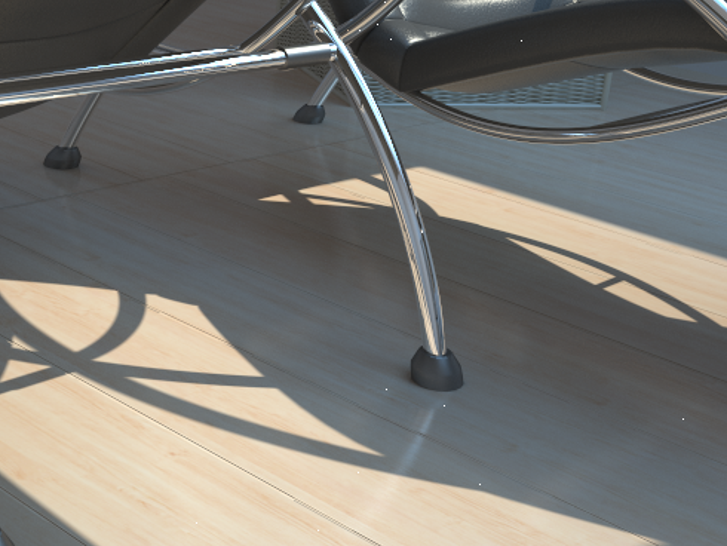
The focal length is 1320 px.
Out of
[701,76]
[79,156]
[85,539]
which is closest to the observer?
[85,539]

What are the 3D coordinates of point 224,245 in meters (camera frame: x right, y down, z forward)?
(-0.24, -0.05, 2.31)

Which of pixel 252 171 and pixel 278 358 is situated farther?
pixel 252 171

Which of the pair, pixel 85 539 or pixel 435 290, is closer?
pixel 85 539

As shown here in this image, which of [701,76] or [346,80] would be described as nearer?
[346,80]

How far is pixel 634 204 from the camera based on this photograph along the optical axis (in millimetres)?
2822

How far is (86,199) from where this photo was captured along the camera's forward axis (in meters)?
2.47

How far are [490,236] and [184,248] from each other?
1.96ft

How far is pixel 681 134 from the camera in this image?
349 centimetres

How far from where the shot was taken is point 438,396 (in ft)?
5.96

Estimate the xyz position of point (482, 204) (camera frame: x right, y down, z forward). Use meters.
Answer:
(0.24, -0.14, 2.71)

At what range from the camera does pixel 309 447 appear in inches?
64.3

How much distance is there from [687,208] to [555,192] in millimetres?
270

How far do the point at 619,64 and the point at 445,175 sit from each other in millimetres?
840

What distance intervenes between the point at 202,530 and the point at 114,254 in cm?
88

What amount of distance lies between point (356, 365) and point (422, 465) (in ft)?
0.95

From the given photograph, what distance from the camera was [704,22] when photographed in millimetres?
1771

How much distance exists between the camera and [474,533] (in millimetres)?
1489

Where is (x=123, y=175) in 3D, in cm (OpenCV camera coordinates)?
(-49, -20, 265)

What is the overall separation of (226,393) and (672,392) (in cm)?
64

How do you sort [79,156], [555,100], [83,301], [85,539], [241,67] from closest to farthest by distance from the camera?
[85,539], [241,67], [83,301], [79,156], [555,100]

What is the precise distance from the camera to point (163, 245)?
2274mm

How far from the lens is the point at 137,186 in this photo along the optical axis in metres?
2.59
